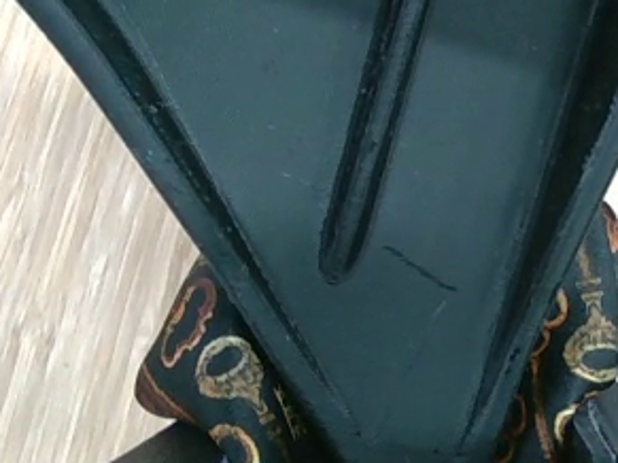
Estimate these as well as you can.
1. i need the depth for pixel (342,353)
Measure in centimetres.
9.4 centimetres.
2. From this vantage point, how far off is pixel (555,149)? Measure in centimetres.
8.7 centimetres.
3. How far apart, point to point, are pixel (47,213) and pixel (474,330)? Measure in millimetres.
267 millimetres.
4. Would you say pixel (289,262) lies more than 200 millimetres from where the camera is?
No.
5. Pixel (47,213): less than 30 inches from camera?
Yes.
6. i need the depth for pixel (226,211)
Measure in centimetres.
9.0 centimetres.
